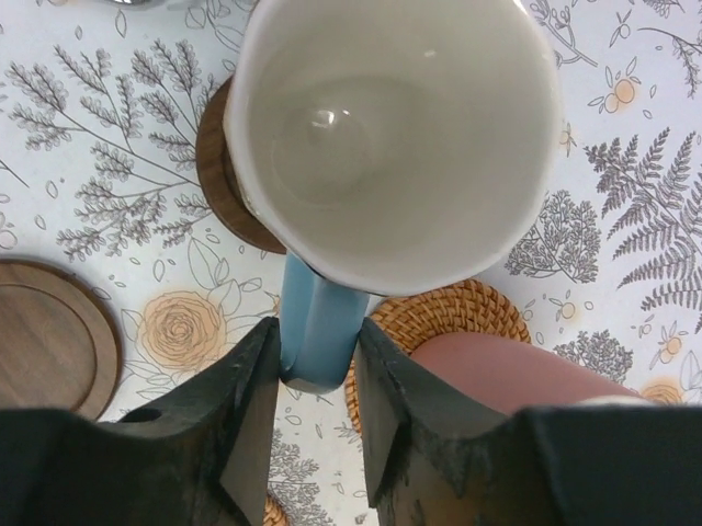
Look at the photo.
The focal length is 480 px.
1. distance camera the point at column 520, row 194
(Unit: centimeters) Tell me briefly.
Roughly 10.4 centimetres.
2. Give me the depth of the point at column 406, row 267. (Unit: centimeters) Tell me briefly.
The point at column 406, row 267 sits about 10.3 centimetres away.
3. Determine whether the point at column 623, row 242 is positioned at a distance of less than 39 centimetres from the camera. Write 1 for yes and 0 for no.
1
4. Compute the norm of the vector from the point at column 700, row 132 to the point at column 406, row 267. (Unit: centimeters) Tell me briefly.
Looks like 26.7 centimetres.
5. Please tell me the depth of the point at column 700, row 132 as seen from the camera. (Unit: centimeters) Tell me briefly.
I'd say 28.0 centimetres.
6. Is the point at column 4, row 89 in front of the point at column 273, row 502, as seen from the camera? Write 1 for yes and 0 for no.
1
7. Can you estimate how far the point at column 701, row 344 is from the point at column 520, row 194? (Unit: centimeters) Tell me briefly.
The distance is about 27.8 centimetres.
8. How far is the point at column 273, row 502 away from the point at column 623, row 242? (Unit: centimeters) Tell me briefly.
I get 24.1 centimetres.
